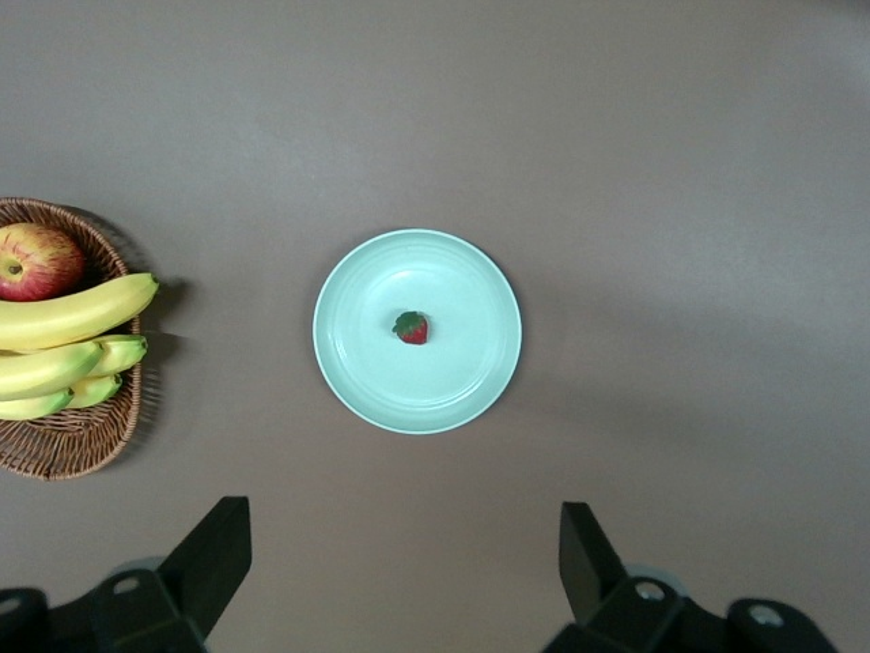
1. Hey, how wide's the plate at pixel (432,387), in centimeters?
I'd say 19.8cm.
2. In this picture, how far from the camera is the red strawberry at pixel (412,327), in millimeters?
494mm.
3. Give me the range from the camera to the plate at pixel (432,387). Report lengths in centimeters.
52.7cm, roughly.
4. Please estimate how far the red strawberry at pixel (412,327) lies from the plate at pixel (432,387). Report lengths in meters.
The distance is about 0.071m.
